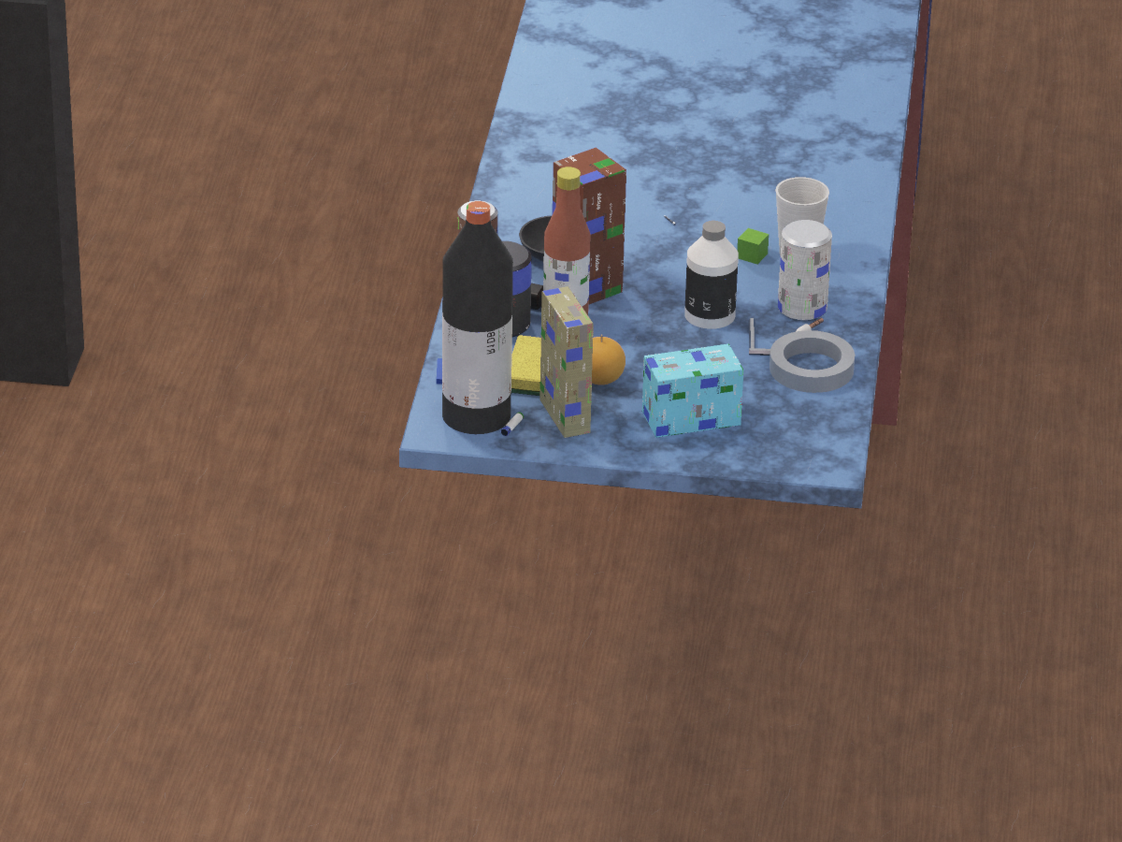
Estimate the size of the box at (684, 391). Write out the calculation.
Actual size ≈ 12.9 cm
Edges: (642, 397), (742, 383)
Size in the image = √((742 − 642)² + (397 − 383)²) = 101 px
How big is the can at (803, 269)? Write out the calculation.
Actual size ≈ 13.5 cm
Edges: (801, 320), (807, 219)
Size in the image = √((807 − 801)² + (320 − 219)²) = 101 px
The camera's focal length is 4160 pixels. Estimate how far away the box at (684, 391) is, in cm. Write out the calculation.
Distance from the camera = focal length × actual size ÷ size in the image = 4160 × 12.9 ÷ 101 = 531.3 cm
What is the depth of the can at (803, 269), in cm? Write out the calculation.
Distance from the camera = focal length × actual size ÷ size in the image = 4160 × 13.5 ÷ 101 = 556.0 cm
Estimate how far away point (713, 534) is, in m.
6.62
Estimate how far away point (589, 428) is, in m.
5.29
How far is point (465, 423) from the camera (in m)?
5.28
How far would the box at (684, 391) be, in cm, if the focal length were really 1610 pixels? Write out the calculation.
Distance from the camera = focal length × actual size ÷ size in the image = 1610 × 12.9 ÷ 101 = 205.6 cm
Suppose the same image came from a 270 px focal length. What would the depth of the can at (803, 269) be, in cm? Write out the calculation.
Distance from the camera = focal length × actual size ÷ size in the image = 270 × 13.5 ÷ 101 = 36.1 cm
